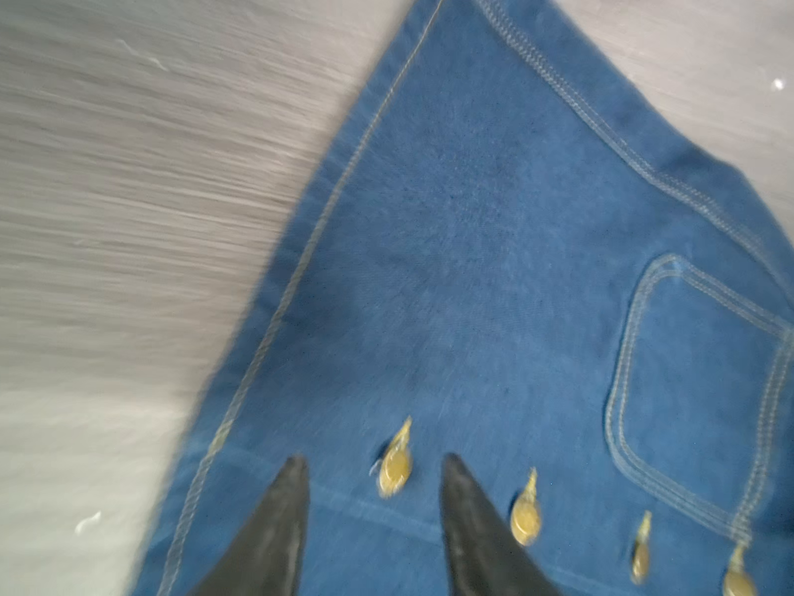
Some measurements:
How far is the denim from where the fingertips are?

13.8 centimeters.

